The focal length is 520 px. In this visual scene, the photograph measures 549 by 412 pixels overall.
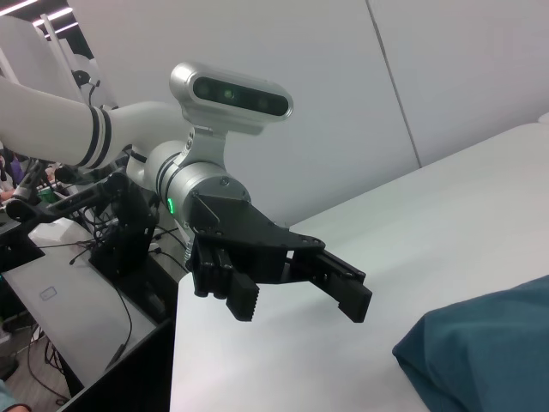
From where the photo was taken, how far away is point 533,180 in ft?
2.015

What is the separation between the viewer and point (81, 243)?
177.8 centimetres

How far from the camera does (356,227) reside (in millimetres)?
705

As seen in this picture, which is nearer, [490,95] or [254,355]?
[254,355]

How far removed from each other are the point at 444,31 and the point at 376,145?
20.3 cm

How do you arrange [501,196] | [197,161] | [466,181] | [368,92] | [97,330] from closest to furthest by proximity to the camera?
[197,161]
[501,196]
[466,181]
[368,92]
[97,330]

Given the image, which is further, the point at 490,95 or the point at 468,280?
the point at 490,95

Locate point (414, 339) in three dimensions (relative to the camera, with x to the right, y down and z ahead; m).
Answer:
(0.096, 0.094, 0.371)

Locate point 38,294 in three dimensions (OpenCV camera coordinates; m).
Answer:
(-0.793, 0.286, 1.722)

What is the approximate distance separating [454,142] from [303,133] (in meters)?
0.256

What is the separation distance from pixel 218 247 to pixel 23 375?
2237 mm

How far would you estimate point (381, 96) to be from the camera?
83.9cm

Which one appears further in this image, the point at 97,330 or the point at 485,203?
the point at 97,330

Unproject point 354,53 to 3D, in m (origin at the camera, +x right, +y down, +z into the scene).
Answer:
(0.117, -0.240, 0.815)

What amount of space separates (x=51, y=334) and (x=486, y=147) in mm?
1520

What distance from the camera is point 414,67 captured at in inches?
32.69

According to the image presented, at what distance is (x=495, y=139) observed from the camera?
2.692ft

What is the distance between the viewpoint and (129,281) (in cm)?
180.6

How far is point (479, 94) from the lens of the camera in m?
0.854

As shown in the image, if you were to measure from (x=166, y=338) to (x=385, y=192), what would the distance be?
1.256 feet

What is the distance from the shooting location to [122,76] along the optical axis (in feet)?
2.538

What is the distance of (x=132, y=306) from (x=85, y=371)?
26.1 centimetres

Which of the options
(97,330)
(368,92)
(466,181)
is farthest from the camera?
(97,330)
